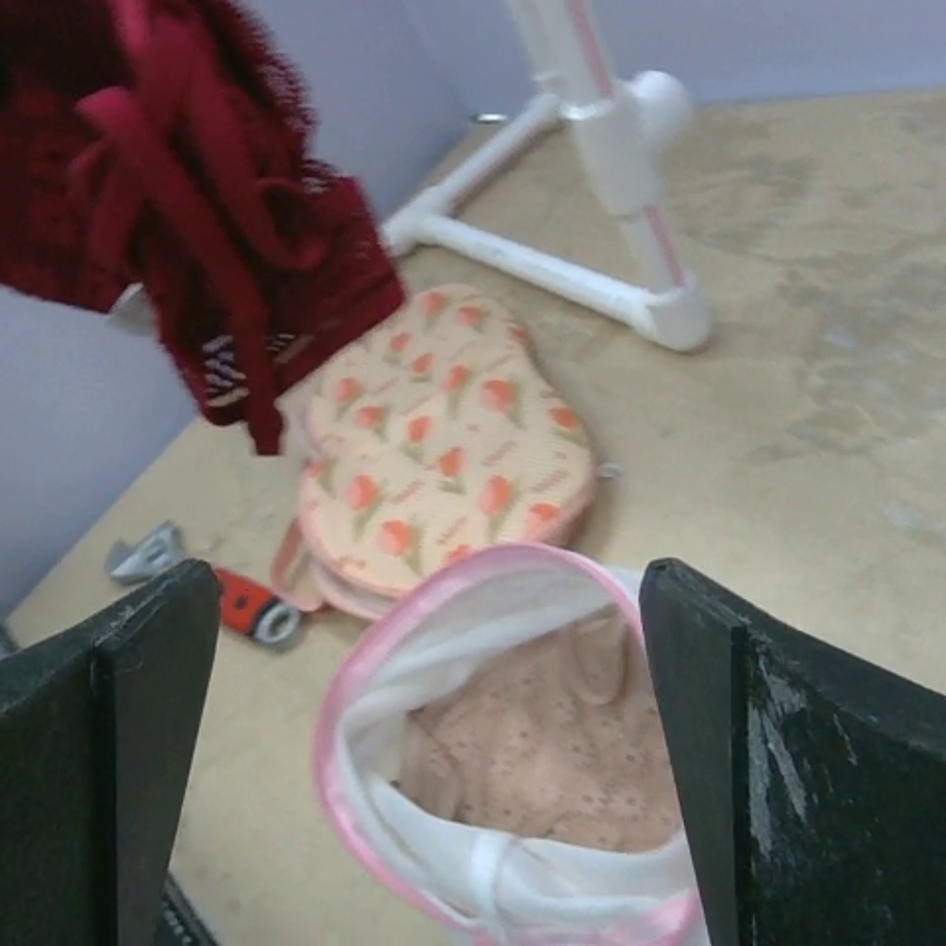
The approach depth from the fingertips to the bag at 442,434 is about 28.9 centimeters.
